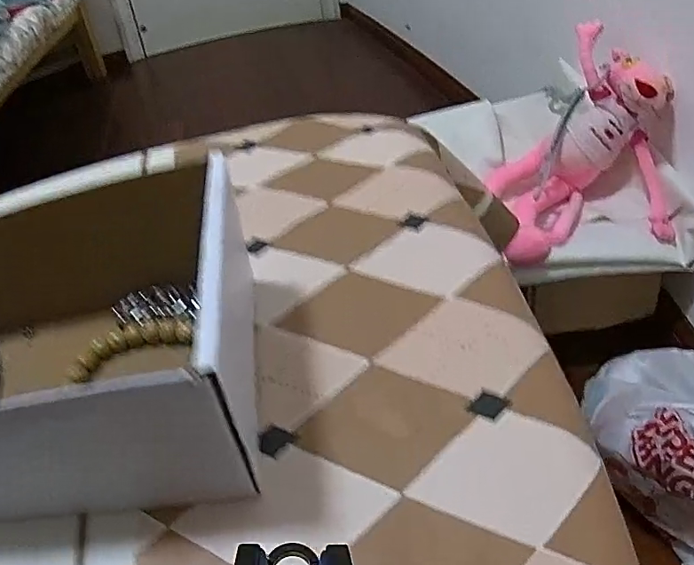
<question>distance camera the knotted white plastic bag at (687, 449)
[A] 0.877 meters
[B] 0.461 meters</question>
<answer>[B] 0.461 meters</answer>
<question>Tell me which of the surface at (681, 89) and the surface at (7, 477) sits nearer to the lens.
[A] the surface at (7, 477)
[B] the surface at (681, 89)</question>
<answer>[A] the surface at (7, 477)</answer>
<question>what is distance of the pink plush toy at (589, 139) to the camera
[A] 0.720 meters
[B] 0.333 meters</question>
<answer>[A] 0.720 meters</answer>
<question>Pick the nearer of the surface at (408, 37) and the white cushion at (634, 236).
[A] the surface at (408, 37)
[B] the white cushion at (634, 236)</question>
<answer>[B] the white cushion at (634, 236)</answer>
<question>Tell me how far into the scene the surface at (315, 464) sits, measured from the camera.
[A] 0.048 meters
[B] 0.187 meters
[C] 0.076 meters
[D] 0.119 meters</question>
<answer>[B] 0.187 meters</answer>
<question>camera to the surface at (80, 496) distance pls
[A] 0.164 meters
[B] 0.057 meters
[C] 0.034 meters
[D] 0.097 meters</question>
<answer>[A] 0.164 meters</answer>
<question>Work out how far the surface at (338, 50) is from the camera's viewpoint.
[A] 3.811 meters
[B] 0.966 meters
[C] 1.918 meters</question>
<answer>[C] 1.918 meters</answer>
